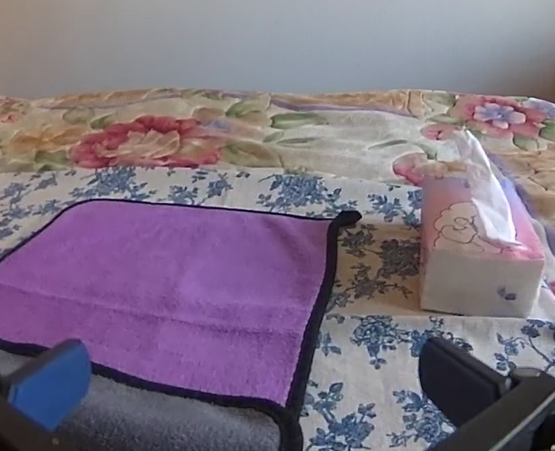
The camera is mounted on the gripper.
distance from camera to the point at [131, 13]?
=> 164.5 centimeters
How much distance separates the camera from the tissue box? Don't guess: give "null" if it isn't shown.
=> 33.0 centimeters
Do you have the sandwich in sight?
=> no
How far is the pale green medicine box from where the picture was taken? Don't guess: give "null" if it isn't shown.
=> null
